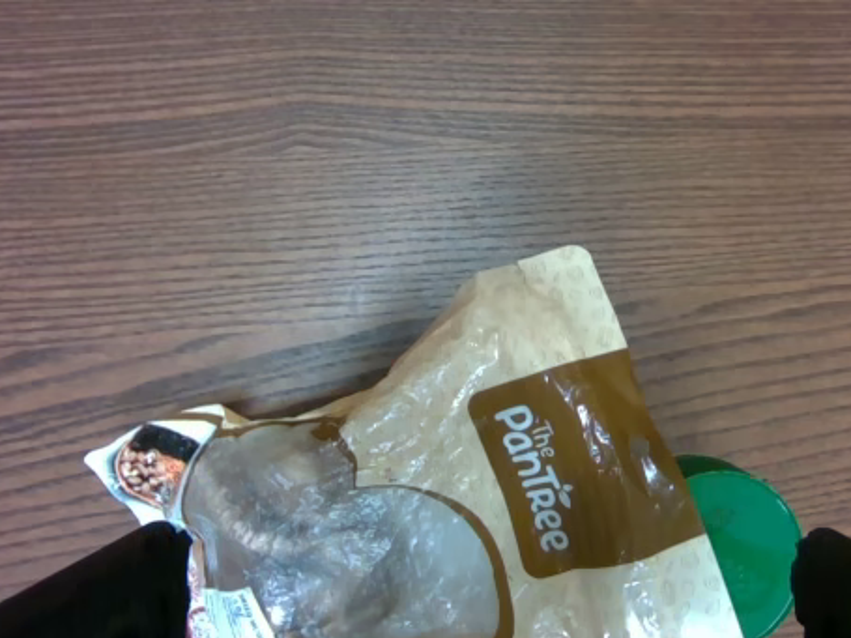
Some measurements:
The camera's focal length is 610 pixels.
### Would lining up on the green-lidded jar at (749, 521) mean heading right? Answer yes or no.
yes

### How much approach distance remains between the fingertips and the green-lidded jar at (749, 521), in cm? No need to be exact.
approximately 9 cm

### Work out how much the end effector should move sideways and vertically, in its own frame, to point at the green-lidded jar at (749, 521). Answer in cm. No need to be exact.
right 8 cm and down 7 cm

